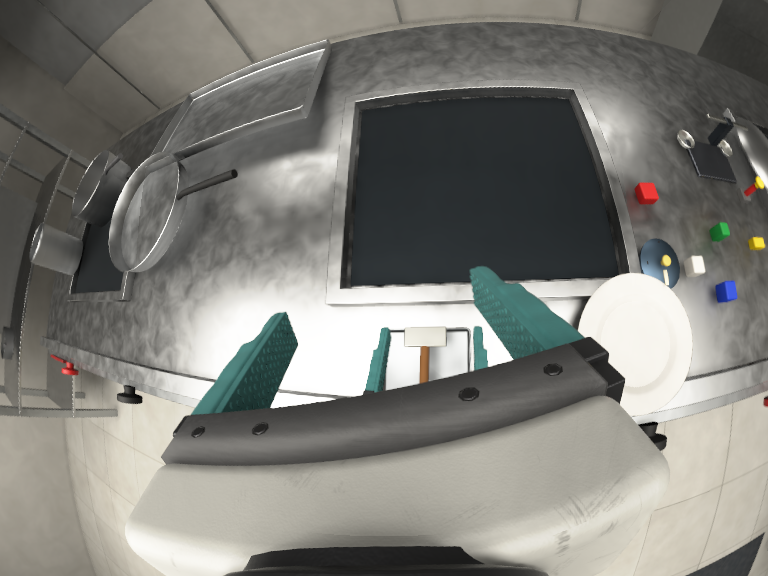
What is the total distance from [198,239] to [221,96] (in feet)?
1.97

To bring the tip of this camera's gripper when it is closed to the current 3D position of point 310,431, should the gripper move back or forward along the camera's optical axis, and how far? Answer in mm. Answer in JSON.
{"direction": "back", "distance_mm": 120}

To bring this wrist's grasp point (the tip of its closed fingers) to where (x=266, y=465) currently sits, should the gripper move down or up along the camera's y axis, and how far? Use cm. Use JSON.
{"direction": "down", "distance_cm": 2.6}

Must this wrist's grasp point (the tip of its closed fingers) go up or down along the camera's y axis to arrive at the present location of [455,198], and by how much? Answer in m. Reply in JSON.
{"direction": "up", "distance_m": 0.194}

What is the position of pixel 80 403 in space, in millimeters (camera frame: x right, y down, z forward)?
(-3250, 1237, 2103)

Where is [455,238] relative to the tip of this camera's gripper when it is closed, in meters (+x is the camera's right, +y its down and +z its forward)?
(0.140, -0.108, 0.408)

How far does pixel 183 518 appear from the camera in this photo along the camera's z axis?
0.136 feet

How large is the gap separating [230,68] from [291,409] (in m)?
3.71

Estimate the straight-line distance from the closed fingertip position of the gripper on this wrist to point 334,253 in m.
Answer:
0.45

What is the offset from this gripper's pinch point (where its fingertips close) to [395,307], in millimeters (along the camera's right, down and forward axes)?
(24, 25, 413)

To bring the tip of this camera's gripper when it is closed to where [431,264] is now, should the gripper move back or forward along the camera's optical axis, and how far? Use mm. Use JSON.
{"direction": "forward", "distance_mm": 407}

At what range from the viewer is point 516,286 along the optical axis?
0.14 m

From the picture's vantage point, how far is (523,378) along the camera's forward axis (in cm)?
6.5

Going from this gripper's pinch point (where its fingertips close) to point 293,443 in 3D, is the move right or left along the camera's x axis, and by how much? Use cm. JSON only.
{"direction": "left", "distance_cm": 1.8}

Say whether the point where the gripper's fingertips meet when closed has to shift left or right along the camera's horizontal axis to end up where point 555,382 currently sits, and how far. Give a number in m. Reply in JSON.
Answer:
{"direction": "right", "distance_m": 0.039}

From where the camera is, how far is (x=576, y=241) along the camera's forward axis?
53.3 cm

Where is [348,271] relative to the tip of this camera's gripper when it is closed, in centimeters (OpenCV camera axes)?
(-7.0, -4.6, 45.3)

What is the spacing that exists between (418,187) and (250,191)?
0.45 meters

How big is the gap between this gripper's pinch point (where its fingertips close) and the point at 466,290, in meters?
0.38

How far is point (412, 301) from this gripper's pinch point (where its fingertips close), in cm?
37.6
